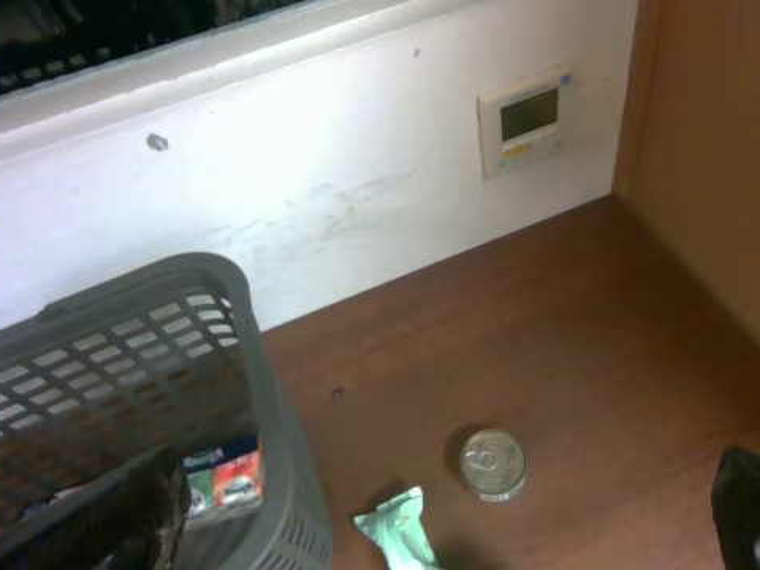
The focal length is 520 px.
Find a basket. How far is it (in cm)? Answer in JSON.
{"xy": [133, 371], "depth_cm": 53.5}
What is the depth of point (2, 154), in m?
0.446
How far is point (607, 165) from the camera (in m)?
0.807
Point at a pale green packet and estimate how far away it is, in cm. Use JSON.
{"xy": [390, 524], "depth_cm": 53.6}
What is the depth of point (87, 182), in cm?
50.1
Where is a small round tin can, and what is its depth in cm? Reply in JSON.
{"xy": [493, 458], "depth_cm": 58.4}
